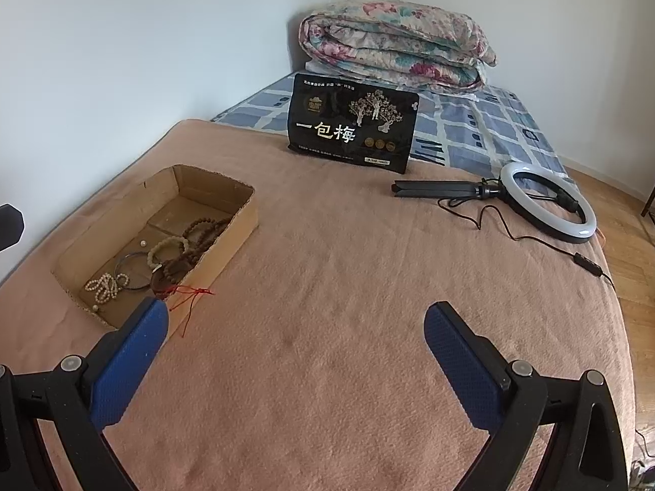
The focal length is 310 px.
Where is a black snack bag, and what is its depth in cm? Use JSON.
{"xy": [342, 119], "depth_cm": 55.0}
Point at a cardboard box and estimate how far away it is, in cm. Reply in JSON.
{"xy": [178, 196], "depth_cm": 49.4}
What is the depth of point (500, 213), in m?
0.46
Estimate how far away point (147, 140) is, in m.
0.63
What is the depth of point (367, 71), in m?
1.07
